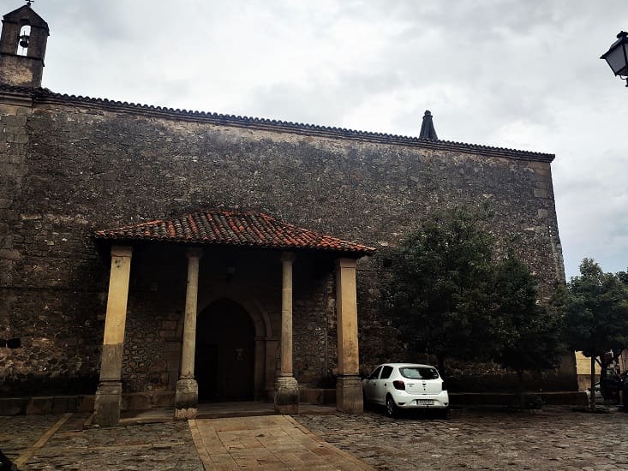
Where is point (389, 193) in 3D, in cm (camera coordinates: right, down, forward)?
(261, -145, 1676)

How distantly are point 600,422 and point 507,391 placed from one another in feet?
15.5

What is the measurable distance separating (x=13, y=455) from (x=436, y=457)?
6.45 meters

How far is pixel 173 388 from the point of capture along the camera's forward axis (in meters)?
13.0

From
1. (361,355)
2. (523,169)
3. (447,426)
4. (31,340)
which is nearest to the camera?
(447,426)

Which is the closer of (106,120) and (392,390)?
(392,390)

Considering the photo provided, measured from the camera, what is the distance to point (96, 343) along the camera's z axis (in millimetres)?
12983

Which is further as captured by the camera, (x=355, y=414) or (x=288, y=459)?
(x=355, y=414)

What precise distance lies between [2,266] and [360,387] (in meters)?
9.87

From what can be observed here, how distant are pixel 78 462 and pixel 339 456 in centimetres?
385

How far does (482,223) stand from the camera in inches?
684

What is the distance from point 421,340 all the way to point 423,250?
100 inches

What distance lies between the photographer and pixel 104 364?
35.3 ft

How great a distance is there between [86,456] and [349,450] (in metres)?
4.09

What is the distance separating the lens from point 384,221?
16445mm

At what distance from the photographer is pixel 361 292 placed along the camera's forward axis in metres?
15.6

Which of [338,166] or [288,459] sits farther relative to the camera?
[338,166]

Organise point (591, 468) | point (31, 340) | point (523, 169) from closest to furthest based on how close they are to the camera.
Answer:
point (591, 468) < point (31, 340) < point (523, 169)

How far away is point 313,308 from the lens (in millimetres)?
14836

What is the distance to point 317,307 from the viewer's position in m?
14.9

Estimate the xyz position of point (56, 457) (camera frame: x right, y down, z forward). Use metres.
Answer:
(-3.90, 3.36, 7.32)

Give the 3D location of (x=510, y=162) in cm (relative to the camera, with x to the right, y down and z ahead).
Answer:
(758, -283, 1870)

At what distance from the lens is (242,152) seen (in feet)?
51.2
